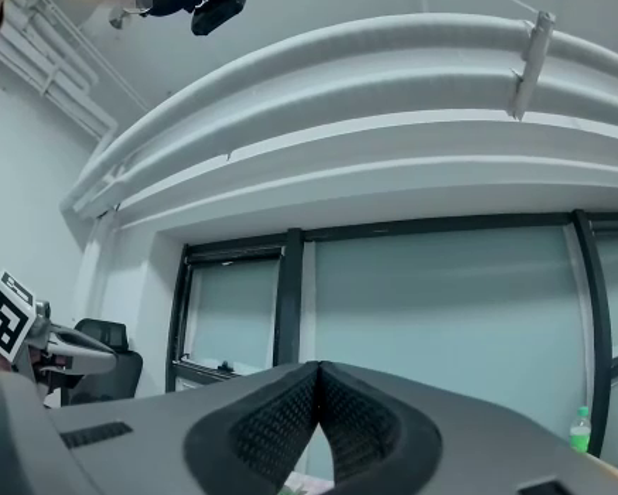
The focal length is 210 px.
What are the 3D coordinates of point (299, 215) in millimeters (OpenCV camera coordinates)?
(-50, -158, 1052)

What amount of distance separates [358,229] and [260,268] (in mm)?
633

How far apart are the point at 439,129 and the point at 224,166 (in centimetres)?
102.7

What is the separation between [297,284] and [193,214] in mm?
759

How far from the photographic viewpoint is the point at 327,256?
3.838 feet

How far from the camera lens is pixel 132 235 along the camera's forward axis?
1.430 meters

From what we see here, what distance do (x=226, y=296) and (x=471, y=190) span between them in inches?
57.37

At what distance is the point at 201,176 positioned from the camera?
1.121 meters

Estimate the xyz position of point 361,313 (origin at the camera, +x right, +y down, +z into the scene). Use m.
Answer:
(0.256, 0.326, 1.003)

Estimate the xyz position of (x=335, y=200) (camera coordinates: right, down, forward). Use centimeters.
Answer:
(11.4, -20.4, 89.8)

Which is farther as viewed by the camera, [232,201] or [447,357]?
[232,201]

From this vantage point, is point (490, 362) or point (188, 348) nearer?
point (490, 362)

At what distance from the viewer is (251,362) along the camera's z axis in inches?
44.50

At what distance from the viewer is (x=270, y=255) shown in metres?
1.233

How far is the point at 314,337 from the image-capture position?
1.045m

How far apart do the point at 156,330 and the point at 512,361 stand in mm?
2024

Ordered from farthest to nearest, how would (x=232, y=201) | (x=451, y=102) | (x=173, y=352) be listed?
(x=173, y=352), (x=232, y=201), (x=451, y=102)

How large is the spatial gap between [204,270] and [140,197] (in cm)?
71.7

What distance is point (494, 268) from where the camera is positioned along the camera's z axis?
2.710ft

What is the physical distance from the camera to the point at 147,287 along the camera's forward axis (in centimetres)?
120.0

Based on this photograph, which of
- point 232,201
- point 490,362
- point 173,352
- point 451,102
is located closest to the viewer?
point 451,102

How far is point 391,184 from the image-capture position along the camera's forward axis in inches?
32.25

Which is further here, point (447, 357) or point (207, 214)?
point (207, 214)
